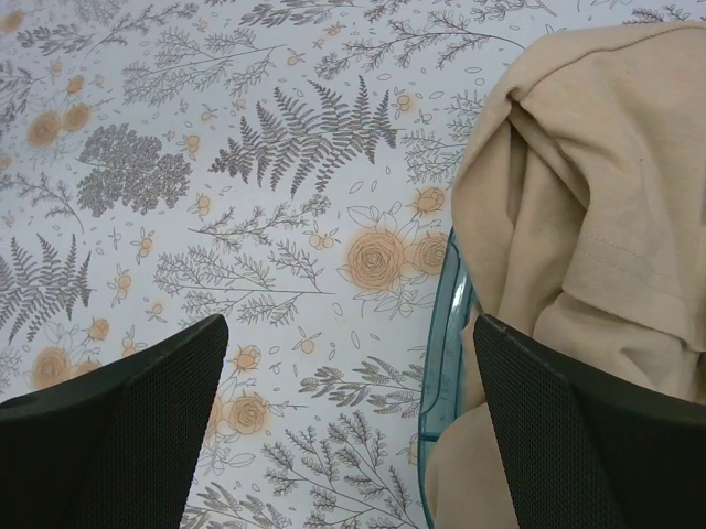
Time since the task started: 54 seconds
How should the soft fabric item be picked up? Pinch a fold and lift gently
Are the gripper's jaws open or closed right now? Open
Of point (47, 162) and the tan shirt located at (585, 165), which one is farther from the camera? Point (47, 162).
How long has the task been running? The task has been running for 54 seconds.
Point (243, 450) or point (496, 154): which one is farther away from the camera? Point (243, 450).
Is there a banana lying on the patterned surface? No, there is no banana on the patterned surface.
